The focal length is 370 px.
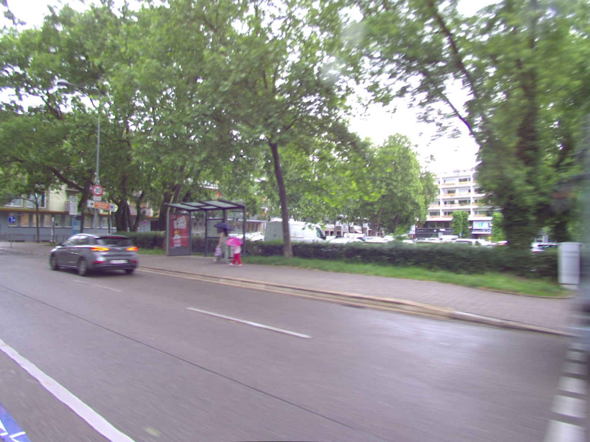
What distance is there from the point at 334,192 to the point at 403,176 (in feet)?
148

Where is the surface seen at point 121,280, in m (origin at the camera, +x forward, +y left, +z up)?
(11.50, 5.53, -1.86)

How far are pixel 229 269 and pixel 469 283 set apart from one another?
810cm

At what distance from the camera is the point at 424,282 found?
34.7 ft

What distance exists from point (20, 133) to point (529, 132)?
28.3 m

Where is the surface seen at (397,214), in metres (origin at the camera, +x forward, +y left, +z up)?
(76.20, -20.92, 1.38)

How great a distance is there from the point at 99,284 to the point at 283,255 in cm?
991

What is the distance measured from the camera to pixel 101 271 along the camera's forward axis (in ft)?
37.0

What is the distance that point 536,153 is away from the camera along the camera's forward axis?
1212 centimetres

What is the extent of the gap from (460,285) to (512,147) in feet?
17.1

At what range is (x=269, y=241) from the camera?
21248 mm

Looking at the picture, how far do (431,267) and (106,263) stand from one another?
37.2 feet

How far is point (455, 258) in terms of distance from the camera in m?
13.6

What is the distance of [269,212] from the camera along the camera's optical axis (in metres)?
72.1

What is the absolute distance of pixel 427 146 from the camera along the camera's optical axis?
1304 cm

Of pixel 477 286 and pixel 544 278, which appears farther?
pixel 544 278

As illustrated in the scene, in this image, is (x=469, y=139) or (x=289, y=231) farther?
(x=289, y=231)

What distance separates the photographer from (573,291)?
10.0 metres

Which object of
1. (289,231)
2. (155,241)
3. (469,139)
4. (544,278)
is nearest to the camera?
(469,139)

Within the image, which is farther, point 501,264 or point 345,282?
point 501,264

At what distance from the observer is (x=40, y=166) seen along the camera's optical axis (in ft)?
98.1

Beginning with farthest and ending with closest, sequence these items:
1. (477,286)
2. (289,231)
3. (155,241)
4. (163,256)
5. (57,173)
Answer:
(57,173), (155,241), (163,256), (289,231), (477,286)

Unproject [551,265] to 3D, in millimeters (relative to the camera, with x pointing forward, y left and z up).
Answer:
(11955, -8047, -1374)
